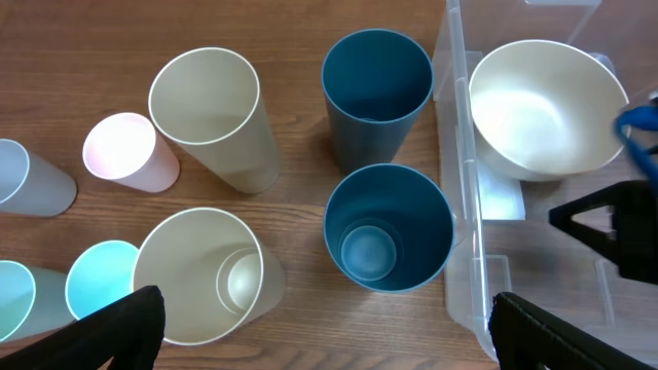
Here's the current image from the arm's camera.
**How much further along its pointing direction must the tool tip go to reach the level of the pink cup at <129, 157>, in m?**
0.27 meters from the fingertips.

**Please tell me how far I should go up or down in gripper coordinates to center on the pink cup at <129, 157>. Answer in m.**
The up/down offset of the pink cup at <129, 157> from the tool axis, in the gripper's own frame, is 0.06 meters down.

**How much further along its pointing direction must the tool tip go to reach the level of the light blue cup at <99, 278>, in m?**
0.19 meters from the fingertips.

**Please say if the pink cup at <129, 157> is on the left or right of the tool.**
Hmm, left.

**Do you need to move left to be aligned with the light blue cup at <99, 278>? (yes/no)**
Yes

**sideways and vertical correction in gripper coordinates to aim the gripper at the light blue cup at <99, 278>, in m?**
It's 0.23 meters left and 0.16 meters down in the gripper's frame.

